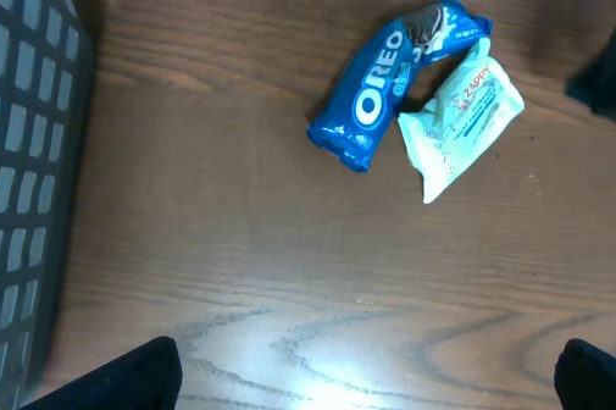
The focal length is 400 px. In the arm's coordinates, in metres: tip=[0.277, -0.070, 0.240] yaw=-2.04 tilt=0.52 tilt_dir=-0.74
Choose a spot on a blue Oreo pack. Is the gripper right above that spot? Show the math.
Blue Oreo pack: pixel (438, 31)
Where the gripper would land: (321, 270)
Error right in the picture ≈ 0.089 m
Error up in the picture ≈ 0.195 m
Picture right, in the arm's axes = (cos(yaw), sin(yaw)) = (cos(-2.04), sin(-2.04)) = (-0.452, -0.892)
Picture up, in the arm's axes = (-sin(yaw), cos(yaw)) = (0.892, -0.452)
Move = error right * picture right + error up * picture up = 0.089 * (-0.452, -0.892) + 0.195 * (0.892, -0.452) = (0.134, -0.168) m
New position = tip + move = (0.277, -0.070) + (0.134, -0.168) = (0.411, -0.238) m
Distance to move = sqrt(0.134^2 + (-0.168)^2) = 0.215 m
Lined up (within 0.02 m)? 0.215 >= 0.02, so no
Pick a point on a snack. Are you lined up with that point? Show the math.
Snack: pixel (451, 132)
Where the gripper would land: (321, 270)
Error right in the picture ≈ 0.100 m
Error up in the picture ≈ 0.114 m
Picture right, in the arm's axes = (cos(yaw), sin(yaw)) = (cos(-2.04), sin(-2.04)) = (-0.452, -0.892)
Picture up, in the arm's axes = (-sin(yaw), cos(yaw)) = (0.892, -0.452)
Move = error right * picture right + error up * picture up = 0.100 * (-0.452, -0.892) + 0.114 * (0.892, -0.452) = (0.056, -0.141) m
New position = tip + move = (0.277, -0.070) + (0.056, -0.141) = (0.333, -0.211) m
Distance to move = sqrt(0.056^2 + (-0.141)^2) = 0.152 m
Lined up (within 0.02 m)? 0.152 >= 0.02, so no
